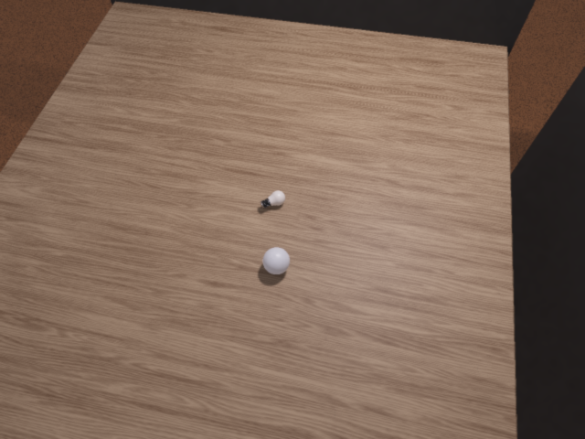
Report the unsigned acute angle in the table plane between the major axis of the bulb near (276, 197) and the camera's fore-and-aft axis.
67 degrees.
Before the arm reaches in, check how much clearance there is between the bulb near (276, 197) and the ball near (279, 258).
79 mm.
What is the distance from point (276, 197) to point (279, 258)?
116 mm.
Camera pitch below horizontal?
60 degrees.
